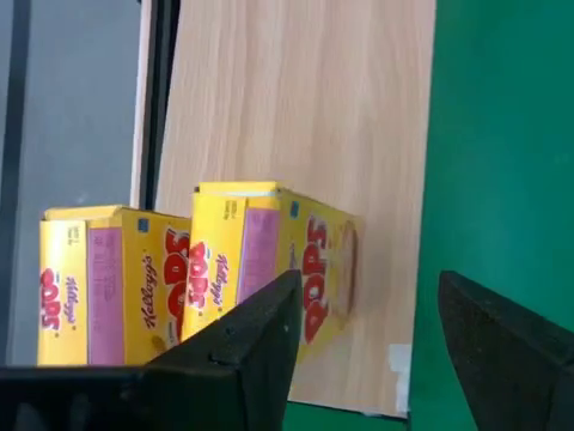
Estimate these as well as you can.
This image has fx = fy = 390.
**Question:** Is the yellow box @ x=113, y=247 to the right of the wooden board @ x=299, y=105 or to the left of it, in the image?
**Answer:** left

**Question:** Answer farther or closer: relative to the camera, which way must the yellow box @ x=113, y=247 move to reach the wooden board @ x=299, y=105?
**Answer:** farther

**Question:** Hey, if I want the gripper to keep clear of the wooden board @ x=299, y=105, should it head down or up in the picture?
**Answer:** down

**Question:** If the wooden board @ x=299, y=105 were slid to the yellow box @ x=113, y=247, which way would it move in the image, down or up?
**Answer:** down

